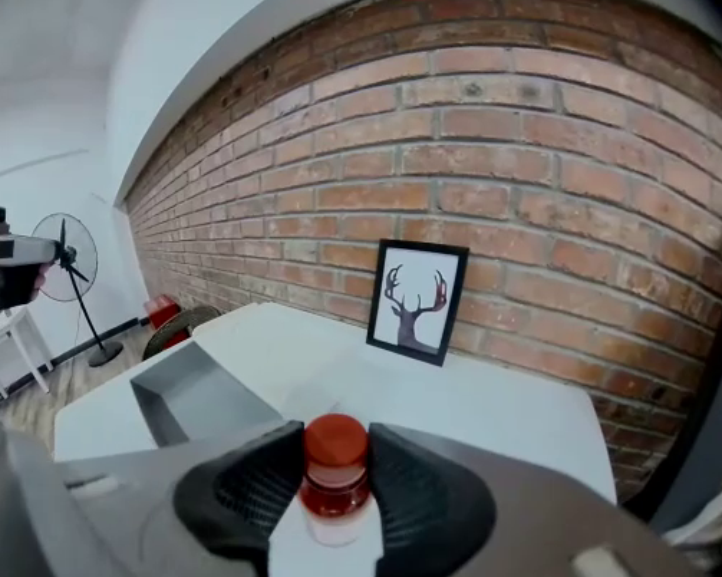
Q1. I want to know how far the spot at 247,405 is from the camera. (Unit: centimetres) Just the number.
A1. 25.7

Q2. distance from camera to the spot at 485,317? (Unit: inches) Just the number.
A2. 14.0

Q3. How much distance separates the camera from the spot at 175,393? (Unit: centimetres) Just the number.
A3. 25.0

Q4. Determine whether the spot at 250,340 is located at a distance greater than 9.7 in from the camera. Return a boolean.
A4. True

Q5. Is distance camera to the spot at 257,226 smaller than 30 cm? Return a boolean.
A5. False

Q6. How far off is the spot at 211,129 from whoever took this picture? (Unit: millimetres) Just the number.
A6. 546

